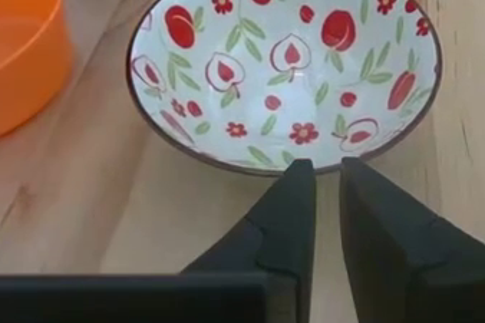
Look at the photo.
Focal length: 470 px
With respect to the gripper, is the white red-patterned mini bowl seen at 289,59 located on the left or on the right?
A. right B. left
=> B. left
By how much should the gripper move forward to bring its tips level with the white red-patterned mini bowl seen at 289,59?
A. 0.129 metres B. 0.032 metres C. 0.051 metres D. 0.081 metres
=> A. 0.129 metres
